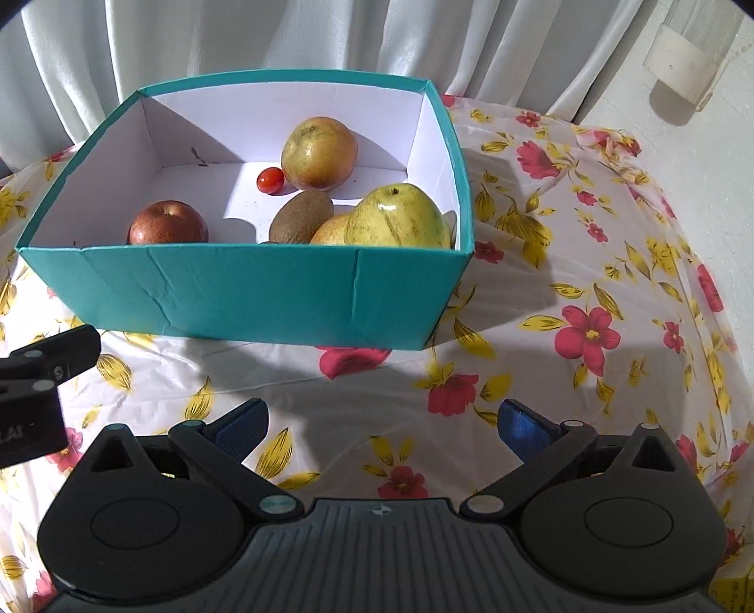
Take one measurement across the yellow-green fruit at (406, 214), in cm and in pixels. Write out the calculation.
True span ≈ 4.8 cm
Edge pixels: (351, 213), (442, 216)
Apparent span = √((442 − 351)² + (216 − 213)²) = 91 px
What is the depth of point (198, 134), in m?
0.290
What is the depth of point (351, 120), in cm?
29.2
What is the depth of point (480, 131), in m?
0.408
